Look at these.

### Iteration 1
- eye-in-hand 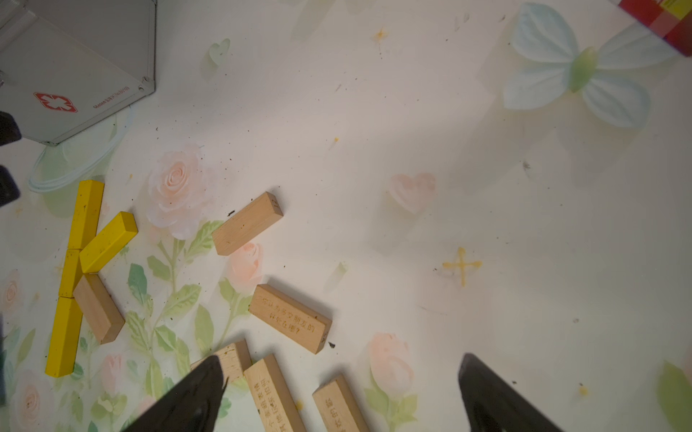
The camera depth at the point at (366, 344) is twenty centimetres.
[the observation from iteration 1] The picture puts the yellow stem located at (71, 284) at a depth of thirty-two centimetres.

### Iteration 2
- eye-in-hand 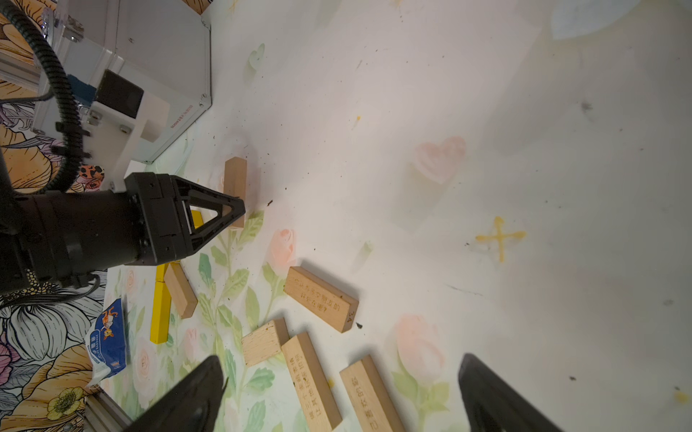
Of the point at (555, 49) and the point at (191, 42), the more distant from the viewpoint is the point at (191, 42).
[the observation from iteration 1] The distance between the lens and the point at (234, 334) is twenty-four centimetres.

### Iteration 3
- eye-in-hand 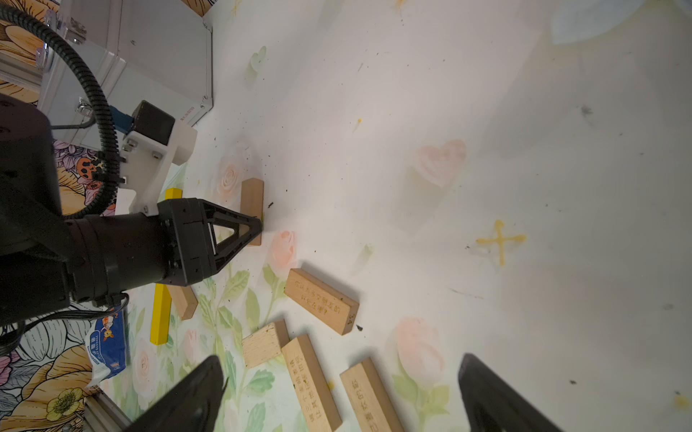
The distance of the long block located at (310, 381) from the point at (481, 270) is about sixteen centimetres.
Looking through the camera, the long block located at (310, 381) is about twenty-one centimetres away.
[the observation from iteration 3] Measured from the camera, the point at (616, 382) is twelve centimetres away.
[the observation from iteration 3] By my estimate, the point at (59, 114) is thirty-six centimetres from the camera.

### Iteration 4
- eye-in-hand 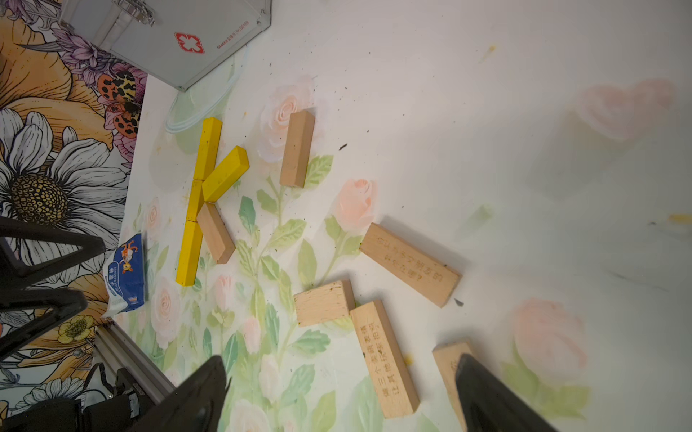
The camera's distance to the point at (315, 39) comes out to twenty-eight centimetres.
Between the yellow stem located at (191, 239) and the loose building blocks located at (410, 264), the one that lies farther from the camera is the yellow stem.
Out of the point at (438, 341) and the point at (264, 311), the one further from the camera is the point at (264, 311).
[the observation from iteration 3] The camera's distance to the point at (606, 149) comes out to fourteen centimetres.
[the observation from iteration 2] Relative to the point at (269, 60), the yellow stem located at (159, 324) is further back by seven centimetres.
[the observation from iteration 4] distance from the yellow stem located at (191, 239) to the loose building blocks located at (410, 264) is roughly thirty-three centimetres
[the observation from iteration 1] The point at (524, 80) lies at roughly nineteen centimetres from the camera.
